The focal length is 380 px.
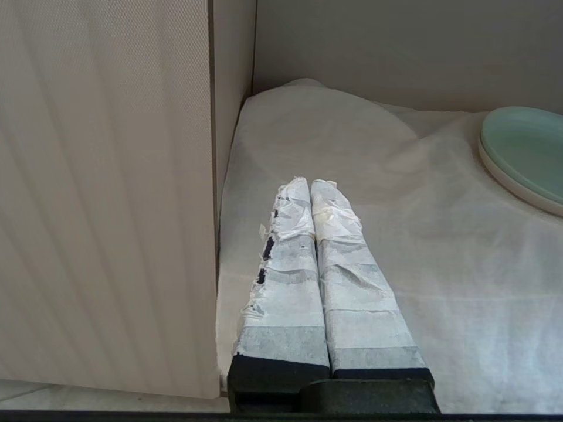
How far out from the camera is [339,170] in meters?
0.443

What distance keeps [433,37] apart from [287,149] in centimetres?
30.8

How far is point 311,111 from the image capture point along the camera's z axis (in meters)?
0.515

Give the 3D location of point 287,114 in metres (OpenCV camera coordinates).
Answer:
(0.007, -0.125, 0.497)

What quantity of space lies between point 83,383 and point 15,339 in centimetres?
16.2

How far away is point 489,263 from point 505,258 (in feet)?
0.064

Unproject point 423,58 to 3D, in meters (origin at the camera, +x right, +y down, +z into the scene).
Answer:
(0.217, -0.233, 0.587)

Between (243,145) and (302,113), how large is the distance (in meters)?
0.126

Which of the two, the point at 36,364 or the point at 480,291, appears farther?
the point at 36,364

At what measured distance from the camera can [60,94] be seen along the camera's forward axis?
25.8cm

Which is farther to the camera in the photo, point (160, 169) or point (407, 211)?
point (407, 211)

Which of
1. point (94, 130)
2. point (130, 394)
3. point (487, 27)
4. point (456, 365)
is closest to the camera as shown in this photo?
point (94, 130)

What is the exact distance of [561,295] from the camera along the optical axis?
38.3 centimetres

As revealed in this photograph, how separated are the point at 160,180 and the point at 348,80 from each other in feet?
1.369

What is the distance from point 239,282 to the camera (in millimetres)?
377

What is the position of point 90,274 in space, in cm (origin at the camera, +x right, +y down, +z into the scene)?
(-20.1, 6.7, 39.8)

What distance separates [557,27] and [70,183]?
0.656 m

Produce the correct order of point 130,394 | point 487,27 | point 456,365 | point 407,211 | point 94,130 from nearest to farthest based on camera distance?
point 94,130 < point 456,365 < point 407,211 < point 487,27 < point 130,394

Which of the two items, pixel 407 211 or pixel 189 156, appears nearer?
pixel 189 156

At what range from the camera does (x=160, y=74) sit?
24.5 centimetres

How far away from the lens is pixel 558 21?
21.23 inches

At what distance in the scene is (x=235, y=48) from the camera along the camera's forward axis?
14.15 inches

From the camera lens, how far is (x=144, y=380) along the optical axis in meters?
0.608
